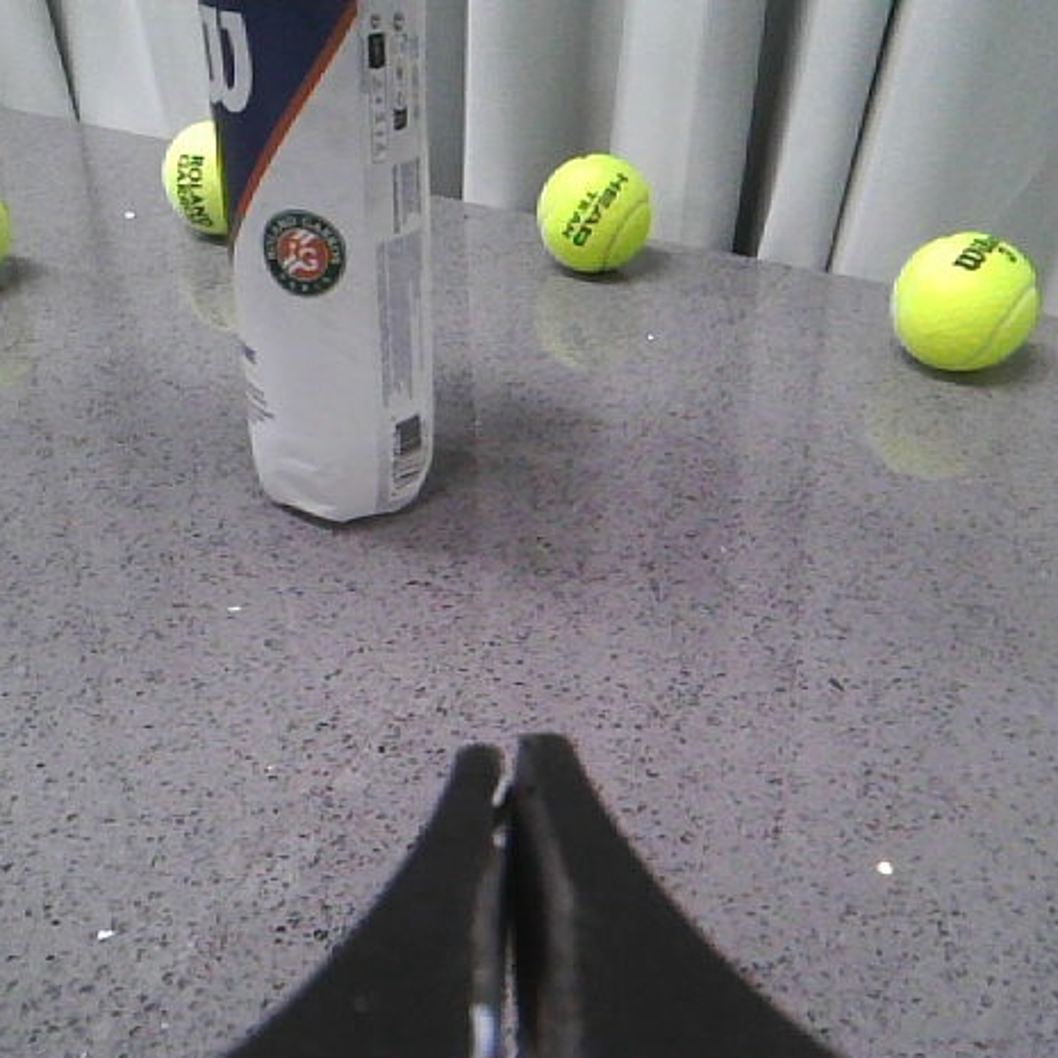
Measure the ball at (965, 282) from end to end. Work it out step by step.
True size ≈ 6.6 cm
Edges: (965, 233), (965, 369)
Size in pixels = 369 - 233 = 136 px
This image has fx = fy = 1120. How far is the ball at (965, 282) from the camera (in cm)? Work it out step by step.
Depth = focal length * true size / size in pixels = 1120 * 6.6 / 136 = 54.4 cm
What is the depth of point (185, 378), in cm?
55.1
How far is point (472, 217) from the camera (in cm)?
74.8
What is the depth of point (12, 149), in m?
0.843
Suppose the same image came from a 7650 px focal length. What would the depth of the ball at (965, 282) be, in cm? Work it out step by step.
Depth = focal length * true size / size in pixels = 7650 * 6.6 / 136 = 371.2 cm
